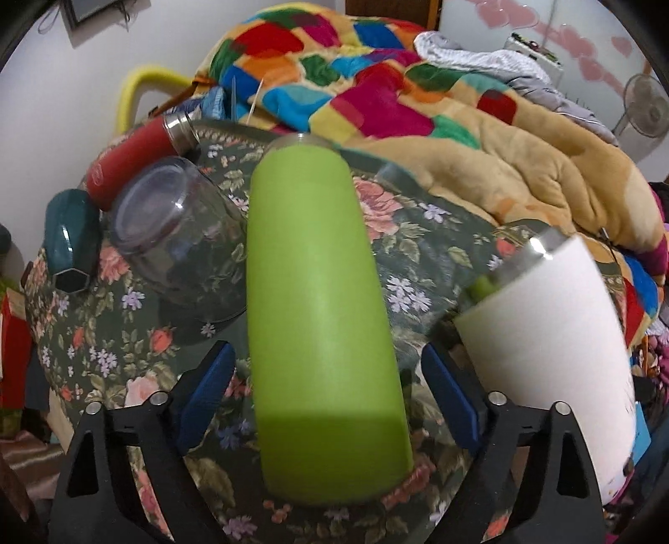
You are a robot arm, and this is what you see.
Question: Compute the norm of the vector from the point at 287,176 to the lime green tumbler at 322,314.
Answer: about 0.066 m

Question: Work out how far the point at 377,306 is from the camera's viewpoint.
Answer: about 0.098 m

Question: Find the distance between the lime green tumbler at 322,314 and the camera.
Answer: about 0.087 m

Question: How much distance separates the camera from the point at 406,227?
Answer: about 0.164 m

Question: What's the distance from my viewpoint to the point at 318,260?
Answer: about 0.095 m

